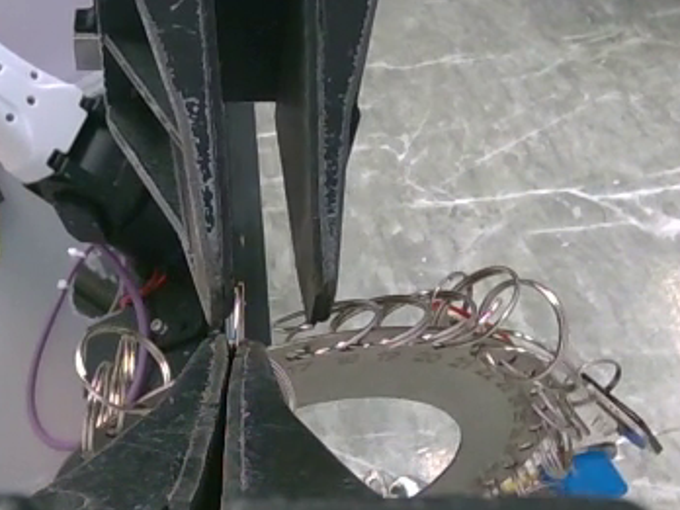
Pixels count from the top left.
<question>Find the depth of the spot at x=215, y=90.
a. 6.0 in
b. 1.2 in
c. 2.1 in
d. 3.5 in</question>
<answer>a. 6.0 in</answer>
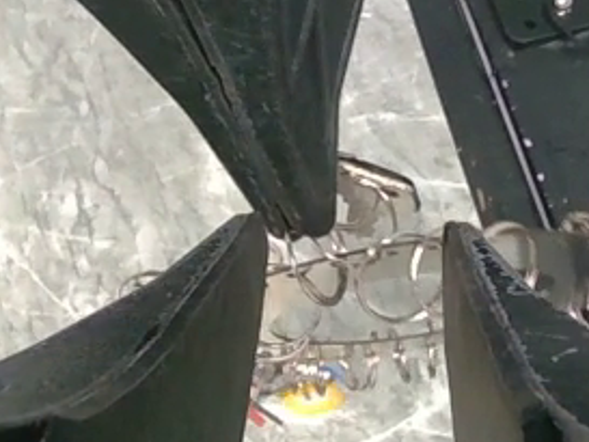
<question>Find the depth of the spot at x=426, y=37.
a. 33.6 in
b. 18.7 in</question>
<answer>b. 18.7 in</answer>
